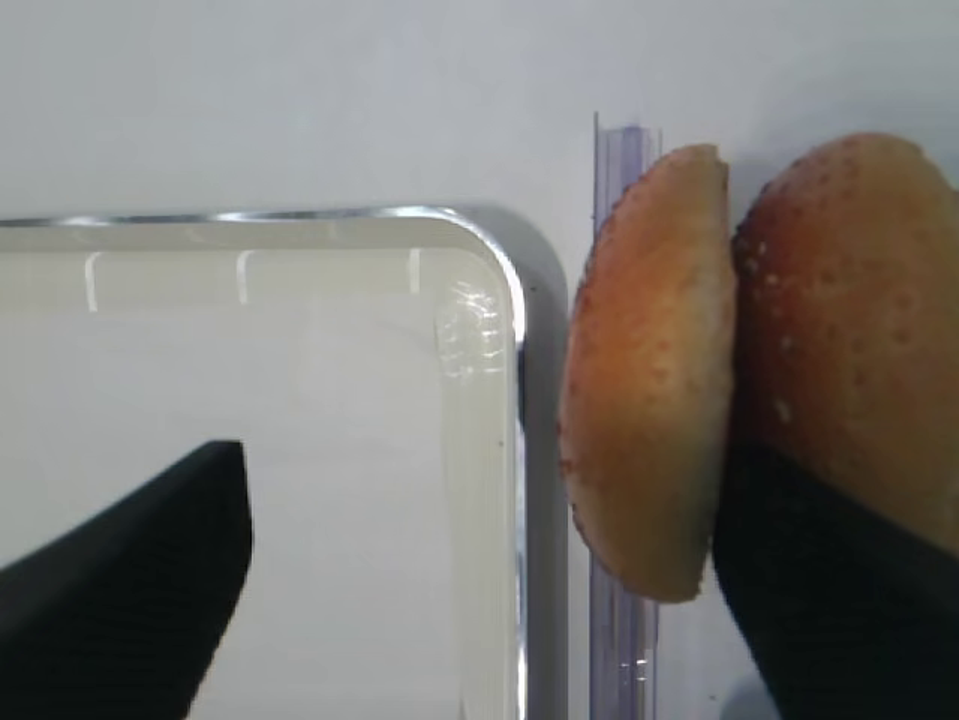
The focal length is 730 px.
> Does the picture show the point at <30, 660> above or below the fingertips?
below
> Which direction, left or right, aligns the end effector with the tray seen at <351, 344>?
left
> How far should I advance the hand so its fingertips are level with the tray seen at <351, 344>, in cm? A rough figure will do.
~12 centimetres
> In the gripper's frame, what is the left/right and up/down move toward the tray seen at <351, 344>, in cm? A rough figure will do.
4 centimetres left, 2 centimetres down
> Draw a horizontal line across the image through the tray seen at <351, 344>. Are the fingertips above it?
no
